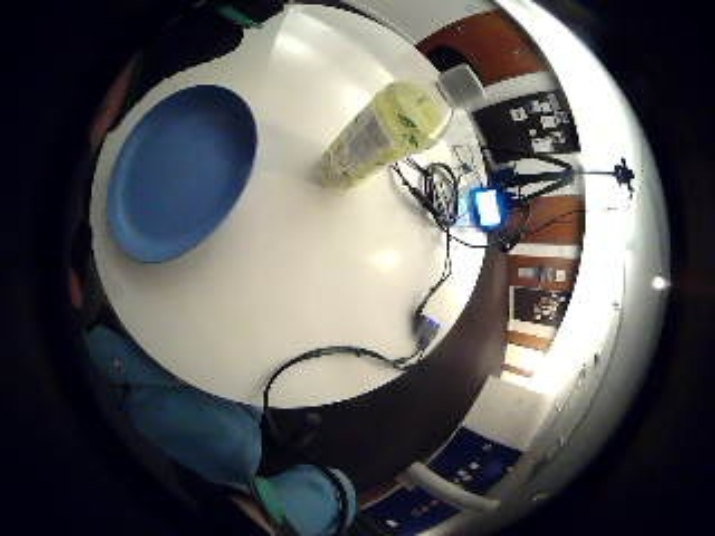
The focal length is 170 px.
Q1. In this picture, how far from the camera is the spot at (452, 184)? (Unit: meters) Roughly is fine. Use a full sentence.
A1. Along the camera's viewing axis, the spot at (452, 184) is 0.40 m out.

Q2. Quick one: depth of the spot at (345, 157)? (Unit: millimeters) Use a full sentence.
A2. In camera coordinates, the spot at (345, 157) has a depth of 163 mm.

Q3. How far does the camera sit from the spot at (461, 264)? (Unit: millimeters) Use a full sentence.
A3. From where the picture was taken, the spot at (461, 264) is about 441 mm away.

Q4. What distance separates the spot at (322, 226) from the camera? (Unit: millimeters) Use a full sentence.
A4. From the lens, the spot at (322, 226) is about 215 mm away.

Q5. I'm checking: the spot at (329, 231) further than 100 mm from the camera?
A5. Yes

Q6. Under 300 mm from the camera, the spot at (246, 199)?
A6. Yes

